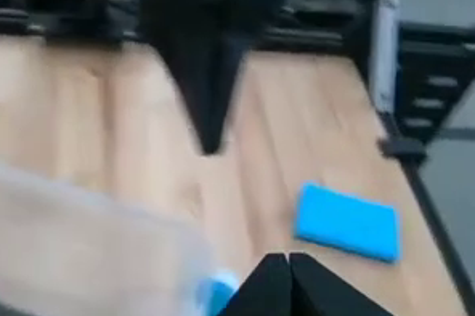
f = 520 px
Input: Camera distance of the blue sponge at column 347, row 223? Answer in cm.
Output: 51.8
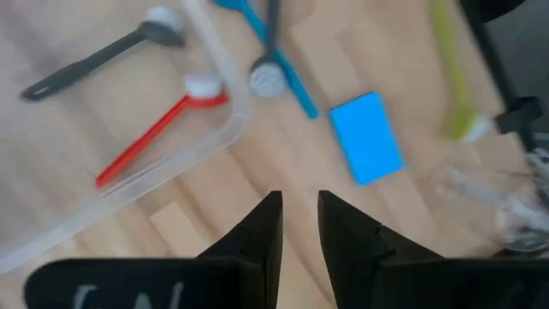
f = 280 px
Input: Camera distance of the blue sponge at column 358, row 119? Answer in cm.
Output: 33.7
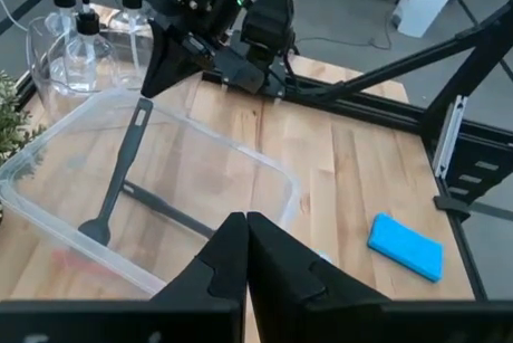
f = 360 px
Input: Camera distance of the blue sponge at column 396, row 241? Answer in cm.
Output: 52.5
